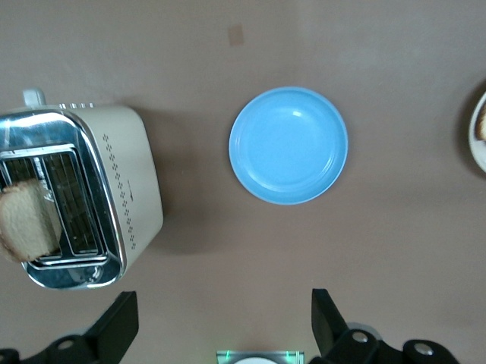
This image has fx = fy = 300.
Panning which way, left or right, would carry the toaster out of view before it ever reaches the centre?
Right

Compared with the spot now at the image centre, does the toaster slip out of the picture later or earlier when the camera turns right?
Earlier

